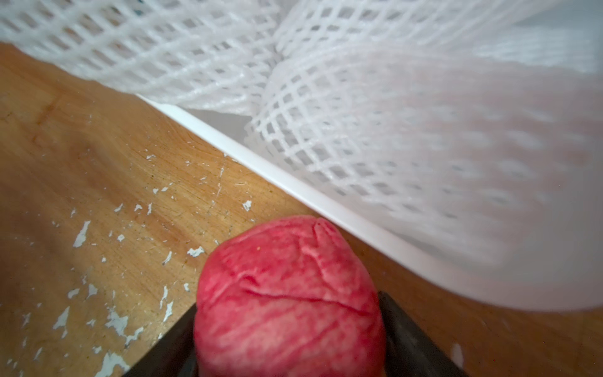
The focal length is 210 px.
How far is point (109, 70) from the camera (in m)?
0.086
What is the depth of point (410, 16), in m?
0.086
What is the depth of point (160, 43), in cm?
8.3
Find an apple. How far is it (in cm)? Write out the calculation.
Position in the image: (287, 293)
Edge pixels: (197, 296), (377, 296)
Size in the image = 377 - 197 = 180 px
Physical size ≈ 6.2 cm
Depth = focal length * physical size / size in the image = 210 * 6.2 / 180 = 7.2 cm
